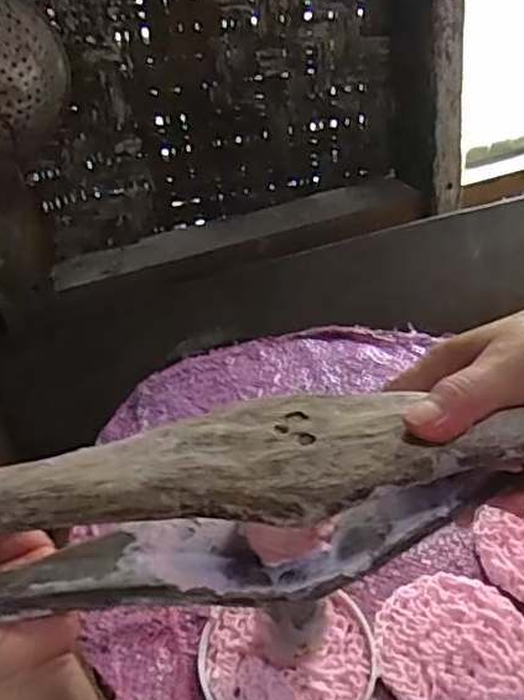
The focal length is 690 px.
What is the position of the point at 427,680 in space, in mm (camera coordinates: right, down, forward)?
(79, 156, 343)

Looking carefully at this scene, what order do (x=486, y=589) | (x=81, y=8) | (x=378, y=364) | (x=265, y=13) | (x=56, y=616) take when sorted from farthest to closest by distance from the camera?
(x=265, y=13)
(x=81, y=8)
(x=378, y=364)
(x=486, y=589)
(x=56, y=616)

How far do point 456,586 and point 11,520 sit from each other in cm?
23.5

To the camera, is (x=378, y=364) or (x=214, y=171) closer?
(x=378, y=364)

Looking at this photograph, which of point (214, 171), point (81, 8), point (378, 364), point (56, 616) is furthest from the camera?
point (214, 171)

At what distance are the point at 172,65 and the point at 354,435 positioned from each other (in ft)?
2.059

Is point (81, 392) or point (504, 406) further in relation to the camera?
point (81, 392)

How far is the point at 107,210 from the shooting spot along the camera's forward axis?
33.04 inches

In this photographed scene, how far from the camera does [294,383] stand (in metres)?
0.524

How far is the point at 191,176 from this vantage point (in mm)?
857

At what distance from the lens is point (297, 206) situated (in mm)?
878

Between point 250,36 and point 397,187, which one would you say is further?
point 397,187

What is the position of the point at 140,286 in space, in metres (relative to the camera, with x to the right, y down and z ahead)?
(-0.134, -0.071, 0.765)

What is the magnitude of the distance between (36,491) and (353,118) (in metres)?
0.734

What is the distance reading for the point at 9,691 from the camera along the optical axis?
272mm

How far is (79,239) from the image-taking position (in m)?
0.845

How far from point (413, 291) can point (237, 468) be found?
59.3cm

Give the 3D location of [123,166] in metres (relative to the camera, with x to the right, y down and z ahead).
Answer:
(-0.166, -0.221, 0.818)

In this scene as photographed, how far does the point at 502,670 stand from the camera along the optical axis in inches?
13.50

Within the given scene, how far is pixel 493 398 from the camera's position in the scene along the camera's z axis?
27.8 cm

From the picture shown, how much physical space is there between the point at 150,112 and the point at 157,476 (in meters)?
0.628

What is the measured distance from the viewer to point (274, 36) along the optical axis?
78.8 centimetres

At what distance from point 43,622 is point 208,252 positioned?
0.557m
